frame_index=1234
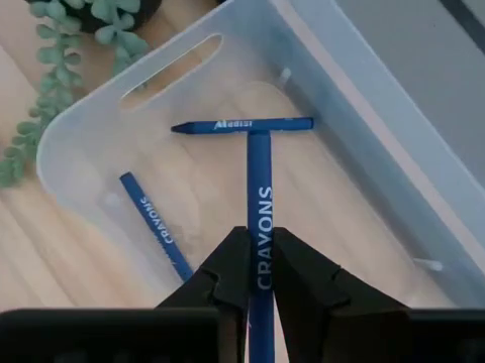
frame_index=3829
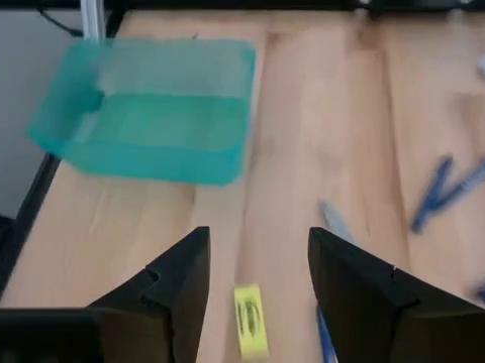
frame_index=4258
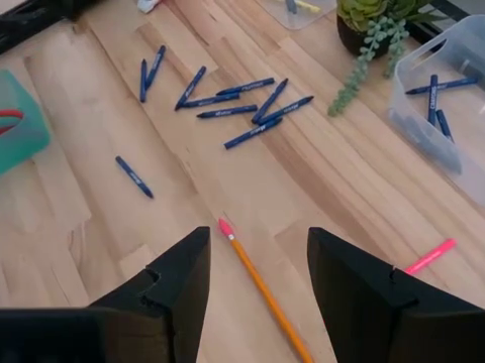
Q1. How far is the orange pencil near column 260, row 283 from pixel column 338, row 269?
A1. 30.2 centimetres

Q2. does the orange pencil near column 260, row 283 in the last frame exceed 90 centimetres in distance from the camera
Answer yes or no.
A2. No

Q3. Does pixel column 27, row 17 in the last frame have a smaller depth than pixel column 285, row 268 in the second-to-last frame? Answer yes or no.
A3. No

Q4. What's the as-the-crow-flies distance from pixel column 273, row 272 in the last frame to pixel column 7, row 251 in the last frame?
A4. 36.0 centimetres

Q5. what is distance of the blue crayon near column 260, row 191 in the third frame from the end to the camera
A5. 10.3 centimetres

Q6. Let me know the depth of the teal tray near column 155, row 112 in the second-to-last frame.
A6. 35.3 centimetres

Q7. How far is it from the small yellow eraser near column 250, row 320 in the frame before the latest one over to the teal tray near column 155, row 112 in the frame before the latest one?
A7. 23.2 centimetres

